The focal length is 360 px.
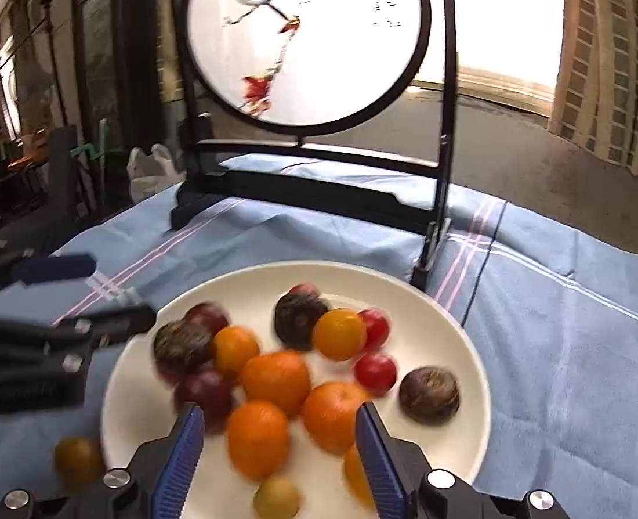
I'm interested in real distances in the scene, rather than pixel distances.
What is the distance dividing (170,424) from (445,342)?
20.4 centimetres

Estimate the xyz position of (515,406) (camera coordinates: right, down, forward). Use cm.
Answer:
(15.2, 10.2, 22.4)

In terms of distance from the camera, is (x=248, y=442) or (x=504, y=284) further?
(x=504, y=284)

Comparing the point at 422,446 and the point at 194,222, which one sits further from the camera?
the point at 194,222

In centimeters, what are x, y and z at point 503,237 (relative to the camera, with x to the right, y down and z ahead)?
(24.6, -3.7, 43.1)

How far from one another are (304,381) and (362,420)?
10.4cm

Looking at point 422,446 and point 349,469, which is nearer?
point 349,469

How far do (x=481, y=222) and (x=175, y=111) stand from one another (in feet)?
4.79

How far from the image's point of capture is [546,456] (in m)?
0.18

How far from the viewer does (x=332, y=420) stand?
0.598ft

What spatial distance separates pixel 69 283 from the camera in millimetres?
359

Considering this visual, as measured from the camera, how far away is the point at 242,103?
1.331ft

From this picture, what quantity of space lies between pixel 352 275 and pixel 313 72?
229 millimetres

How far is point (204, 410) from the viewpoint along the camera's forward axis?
0.622ft

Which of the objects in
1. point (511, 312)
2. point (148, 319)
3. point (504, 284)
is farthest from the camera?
point (504, 284)

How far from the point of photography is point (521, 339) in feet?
0.93

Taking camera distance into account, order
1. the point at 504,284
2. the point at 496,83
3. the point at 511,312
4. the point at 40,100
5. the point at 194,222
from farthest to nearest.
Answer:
the point at 40,100
the point at 496,83
the point at 194,222
the point at 504,284
the point at 511,312

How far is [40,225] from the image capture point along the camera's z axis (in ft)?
4.82

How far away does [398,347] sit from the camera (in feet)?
0.87

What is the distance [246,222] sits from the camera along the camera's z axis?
46.4cm

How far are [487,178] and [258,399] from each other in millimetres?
970

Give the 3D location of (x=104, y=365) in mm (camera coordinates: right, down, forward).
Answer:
(-183, 86, 256)

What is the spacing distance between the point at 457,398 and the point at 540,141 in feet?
2.96
